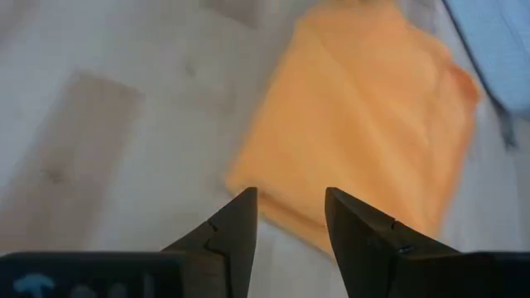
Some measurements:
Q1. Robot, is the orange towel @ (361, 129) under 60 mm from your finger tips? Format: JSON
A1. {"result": false}

